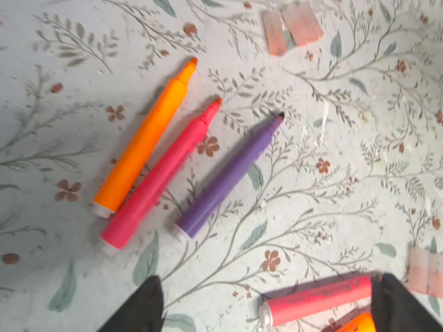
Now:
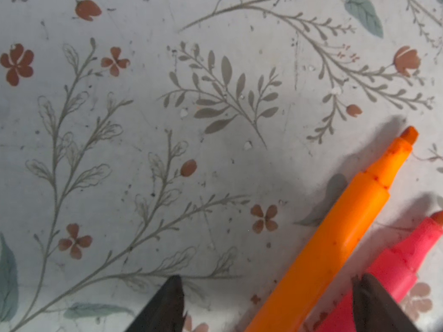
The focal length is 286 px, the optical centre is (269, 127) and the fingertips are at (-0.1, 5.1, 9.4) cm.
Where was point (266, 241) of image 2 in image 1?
[118, 126]
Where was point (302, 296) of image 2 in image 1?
[144, 150]
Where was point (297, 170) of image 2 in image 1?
[134, 85]
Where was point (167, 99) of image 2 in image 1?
[35, 46]
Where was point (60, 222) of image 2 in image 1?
out of view
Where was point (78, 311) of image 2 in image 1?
out of view
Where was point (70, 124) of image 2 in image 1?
out of view
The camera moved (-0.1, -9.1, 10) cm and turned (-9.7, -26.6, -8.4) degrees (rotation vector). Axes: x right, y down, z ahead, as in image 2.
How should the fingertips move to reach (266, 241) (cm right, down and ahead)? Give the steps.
Match in image 1: (118, 126)
Lens distortion: small
Corrected for the turn = (118, 126) rotated by (9.7, 26.6, 8.4) degrees = (266, 69)
Disparity in y = 69 - 241 = -172 px
Pixels from centre = 69 - 127 = -58 px
Depth = (focal length * move down - pixels from centre * move ahead) / disparity = (286 * (-9.1) - (-58) * 10) / (-172) = (-2602.6 - (-580)) / (-172) = -2022.6 / (-172) = 11.8 cm
Right of the camera ~ -0.1 cm
Down from the camera ~ 4.4 cm
From the fingertips = (right, down, depth) - fingertips = (-0.1, 4.4, 11.8) - (-0.1, 5.1, 9.4) = (0.0, -0.7, 2.4) cm
Is that point where the fingertips would close? no
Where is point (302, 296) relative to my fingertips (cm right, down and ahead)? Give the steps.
Match in image 1: (144, 150)
Lens distortion: small
Corrected for the turn = (144, 150) rotated by (9.7, 26.6, 8.4) degrees = (285, 93)
Disparity in y = 93 - 296 = -203 px
Pixels from centre = 93 - 127 = -34 px
Depth = (focal length * move down - pixels from centre * move ahead) / disparity = (286 * (-9.1) - (-34) * 10) / (-203) = (-2602.6 - (-340)) / (-203) = -2262.6 / (-203) = 11.1 cm
Right of the camera ~ 1.3 cm
Down from the camera ~ 6.1 cm
From the fingertips = (right, down, depth) - fingertips = (1.3, 6.1, 11.1) - (-0.1, 5.1, 9.4) = (1.4, 1.0, 1.7) cm
Is that point where the fingertips would close? maybe
